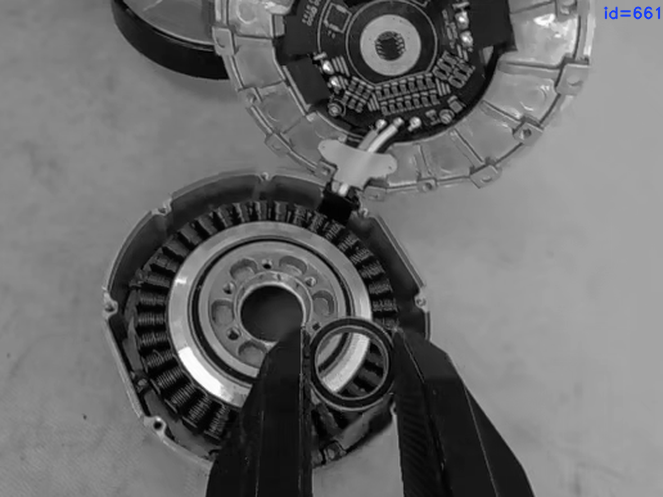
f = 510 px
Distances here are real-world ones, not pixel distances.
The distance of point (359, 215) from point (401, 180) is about 0.7 inches.
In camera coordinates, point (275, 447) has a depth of 2.6 inches.
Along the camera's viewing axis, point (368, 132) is 5.7 inches out.
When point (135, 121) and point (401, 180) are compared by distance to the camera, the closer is point (401, 180).
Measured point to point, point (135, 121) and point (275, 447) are 6.3 inches apart.
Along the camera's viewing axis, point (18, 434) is 5.0 inches out.
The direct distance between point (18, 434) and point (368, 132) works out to 5.0 inches.
